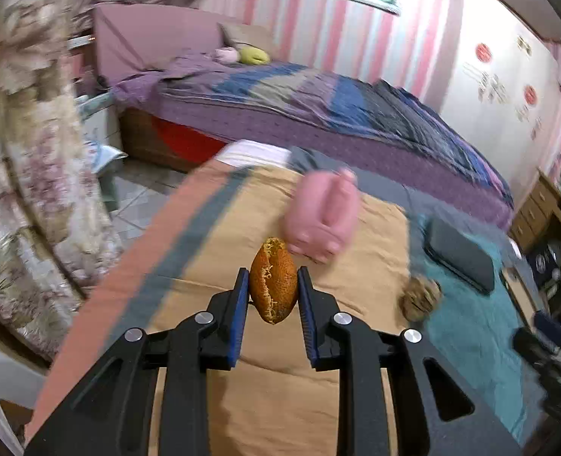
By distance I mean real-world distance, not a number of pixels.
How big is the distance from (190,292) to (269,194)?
15.9 centimetres

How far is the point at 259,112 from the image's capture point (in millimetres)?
767

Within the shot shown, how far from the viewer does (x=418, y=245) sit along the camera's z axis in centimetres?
27.7

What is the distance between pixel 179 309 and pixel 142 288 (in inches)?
1.54

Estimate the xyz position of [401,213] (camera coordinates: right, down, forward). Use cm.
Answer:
(17.8, -2.0, 31.2)

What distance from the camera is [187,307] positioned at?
6.83 inches

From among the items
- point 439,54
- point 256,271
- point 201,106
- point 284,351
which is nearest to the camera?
point 256,271

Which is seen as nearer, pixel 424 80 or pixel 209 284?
pixel 209 284

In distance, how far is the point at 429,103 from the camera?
184.7 centimetres

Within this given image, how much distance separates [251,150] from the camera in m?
0.38

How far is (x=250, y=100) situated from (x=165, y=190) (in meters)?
0.60

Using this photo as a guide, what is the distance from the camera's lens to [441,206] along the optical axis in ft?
1.15

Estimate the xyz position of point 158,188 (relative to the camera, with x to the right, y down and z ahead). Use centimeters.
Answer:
(-60.1, -18.8, 102.6)

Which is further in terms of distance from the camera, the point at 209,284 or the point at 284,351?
the point at 209,284

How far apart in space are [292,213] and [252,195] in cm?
8.8

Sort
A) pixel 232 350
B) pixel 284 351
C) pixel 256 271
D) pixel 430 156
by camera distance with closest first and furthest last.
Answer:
pixel 232 350
pixel 256 271
pixel 284 351
pixel 430 156

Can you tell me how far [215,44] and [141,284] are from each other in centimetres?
228.9

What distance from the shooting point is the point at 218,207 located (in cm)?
26.6

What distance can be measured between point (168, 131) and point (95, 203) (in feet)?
2.51

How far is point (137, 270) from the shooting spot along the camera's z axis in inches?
7.20

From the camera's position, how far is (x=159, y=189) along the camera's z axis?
102.9 cm

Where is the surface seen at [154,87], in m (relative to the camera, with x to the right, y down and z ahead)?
(-0.571, -0.636, 0.806)

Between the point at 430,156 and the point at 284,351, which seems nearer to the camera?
the point at 284,351
